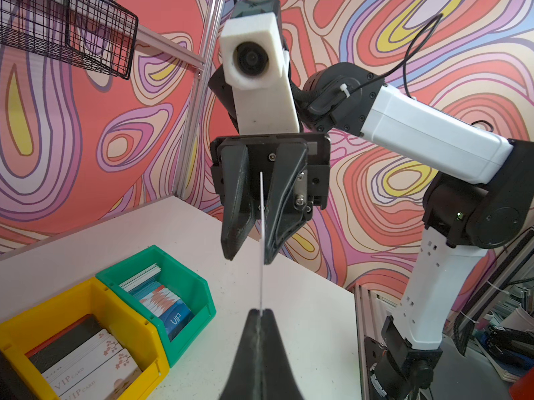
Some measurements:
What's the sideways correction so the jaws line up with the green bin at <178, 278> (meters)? Left 0.164 m
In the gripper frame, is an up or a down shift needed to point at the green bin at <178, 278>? Down
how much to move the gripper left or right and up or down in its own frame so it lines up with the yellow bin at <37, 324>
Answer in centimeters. Left 30.4 cm, down 19.7 cm
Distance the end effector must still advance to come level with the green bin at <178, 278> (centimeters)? 27.5 cm
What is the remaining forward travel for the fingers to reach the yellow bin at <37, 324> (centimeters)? 13.9 cm
